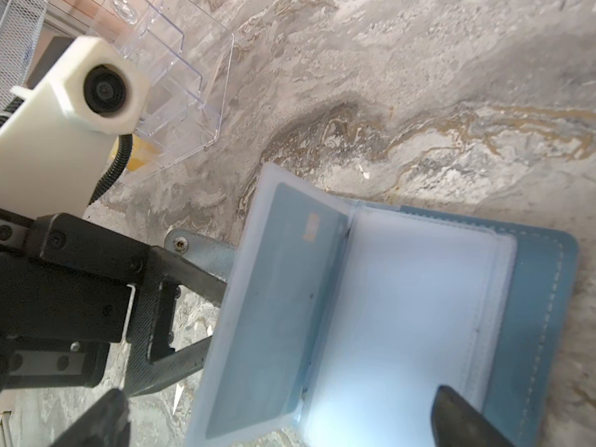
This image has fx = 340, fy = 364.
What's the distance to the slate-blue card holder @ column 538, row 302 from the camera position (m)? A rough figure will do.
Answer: 0.11
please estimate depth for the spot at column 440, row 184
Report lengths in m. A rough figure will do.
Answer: 0.14
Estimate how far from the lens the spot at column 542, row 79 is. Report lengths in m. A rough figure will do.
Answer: 0.13
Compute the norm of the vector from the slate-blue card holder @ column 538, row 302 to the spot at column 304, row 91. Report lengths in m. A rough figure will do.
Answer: 0.17
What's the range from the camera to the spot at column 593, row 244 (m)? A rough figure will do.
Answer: 0.11
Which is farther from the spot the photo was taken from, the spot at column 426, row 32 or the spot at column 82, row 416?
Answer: spot at column 426, row 32
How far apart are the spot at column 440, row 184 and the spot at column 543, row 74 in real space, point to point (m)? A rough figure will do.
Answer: 0.05
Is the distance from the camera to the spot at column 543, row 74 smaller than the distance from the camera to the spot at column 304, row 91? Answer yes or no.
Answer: Yes
